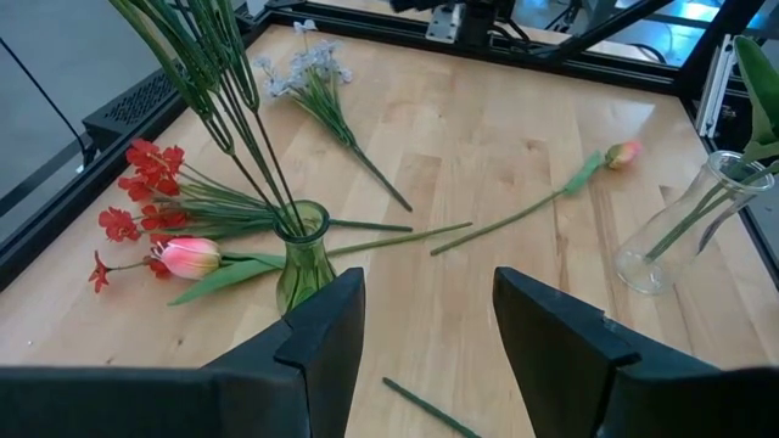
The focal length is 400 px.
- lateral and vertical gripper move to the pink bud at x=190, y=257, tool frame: Left 18.4 centimeters, down 8.7 centimeters
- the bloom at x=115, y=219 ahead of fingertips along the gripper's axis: 24.9 centimeters
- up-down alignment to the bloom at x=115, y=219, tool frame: Down 6.6 centimeters
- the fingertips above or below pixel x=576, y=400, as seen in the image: Above
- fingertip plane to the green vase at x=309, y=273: 15.8 centimeters
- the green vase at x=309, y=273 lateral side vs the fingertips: Left
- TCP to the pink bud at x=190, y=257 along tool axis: 21.0 centimeters
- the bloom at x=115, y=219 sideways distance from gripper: Left 27.2 centimeters
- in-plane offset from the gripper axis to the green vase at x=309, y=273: Left 7.0 centimeters, down 7.5 centimeters
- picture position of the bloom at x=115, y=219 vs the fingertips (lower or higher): Higher
